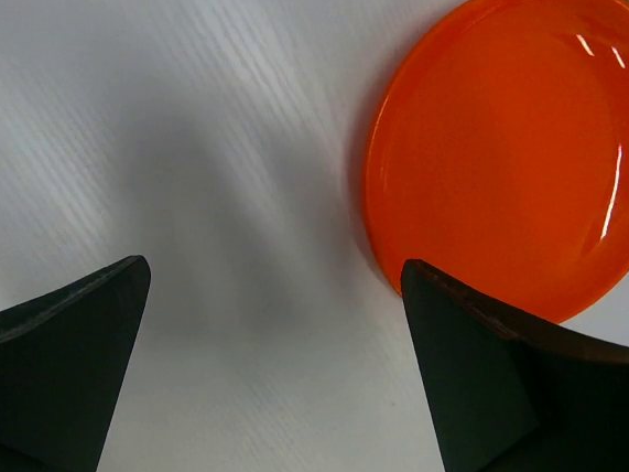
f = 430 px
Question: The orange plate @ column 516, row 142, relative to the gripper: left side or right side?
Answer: right

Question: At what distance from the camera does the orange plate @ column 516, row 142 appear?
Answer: approximately 18.7 cm

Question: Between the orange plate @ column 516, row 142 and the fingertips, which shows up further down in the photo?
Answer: the fingertips

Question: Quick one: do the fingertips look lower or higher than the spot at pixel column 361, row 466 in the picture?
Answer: higher

